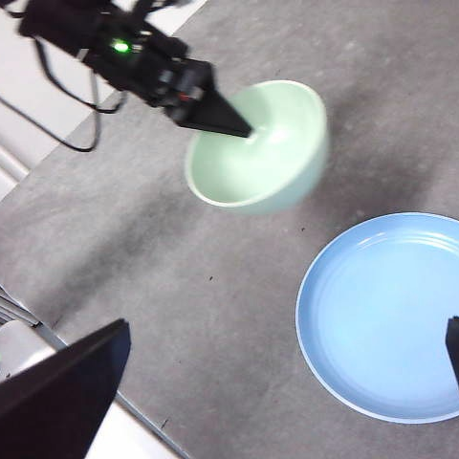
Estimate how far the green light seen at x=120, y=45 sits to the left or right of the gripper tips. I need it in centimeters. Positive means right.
-13.7

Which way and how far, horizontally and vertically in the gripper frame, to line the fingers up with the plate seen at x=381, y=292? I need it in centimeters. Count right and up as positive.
(+9.0, -13.6)

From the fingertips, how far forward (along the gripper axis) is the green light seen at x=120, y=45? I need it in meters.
0.281

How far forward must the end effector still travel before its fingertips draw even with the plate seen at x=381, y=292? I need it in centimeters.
26.2

